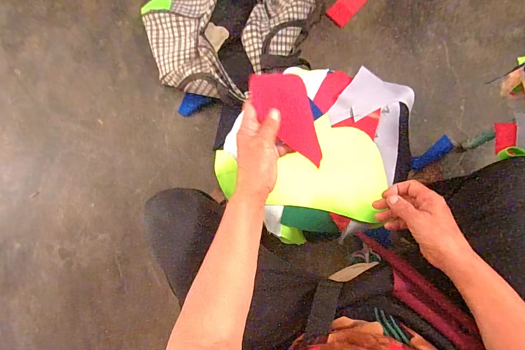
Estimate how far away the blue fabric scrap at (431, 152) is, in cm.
89.5
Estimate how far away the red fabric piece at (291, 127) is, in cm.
44.4
